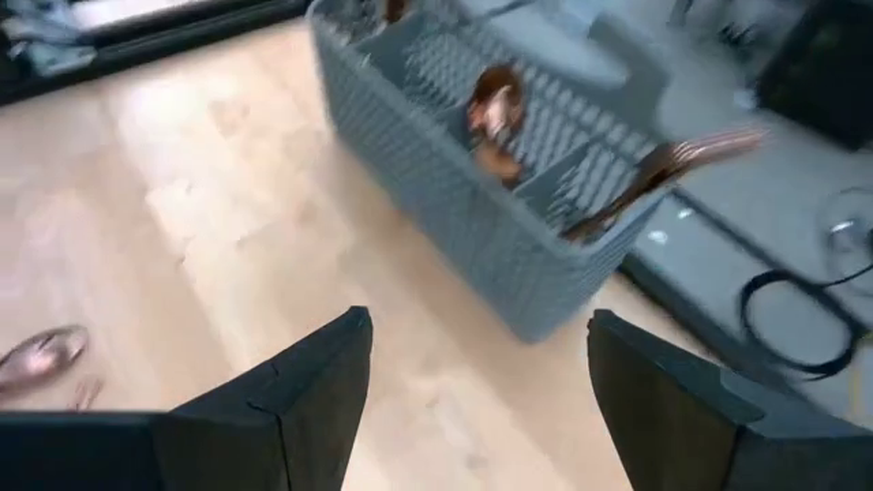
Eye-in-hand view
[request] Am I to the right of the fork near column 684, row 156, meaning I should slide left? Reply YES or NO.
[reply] NO
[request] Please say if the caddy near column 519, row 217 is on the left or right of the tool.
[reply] Right
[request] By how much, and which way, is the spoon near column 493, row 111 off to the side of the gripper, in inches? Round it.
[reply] 1 in to the right
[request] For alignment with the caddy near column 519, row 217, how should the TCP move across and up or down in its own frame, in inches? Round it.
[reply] 1 in to the right, 1 in down
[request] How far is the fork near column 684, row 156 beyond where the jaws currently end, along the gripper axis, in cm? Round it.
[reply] Approximately 15 cm
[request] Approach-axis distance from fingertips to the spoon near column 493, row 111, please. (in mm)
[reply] Approximately 247 mm
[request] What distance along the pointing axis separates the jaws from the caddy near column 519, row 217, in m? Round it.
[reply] Approximately 0.17 m
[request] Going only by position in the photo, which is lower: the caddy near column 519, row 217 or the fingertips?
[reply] The fingertips
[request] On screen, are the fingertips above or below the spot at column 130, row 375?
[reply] Above
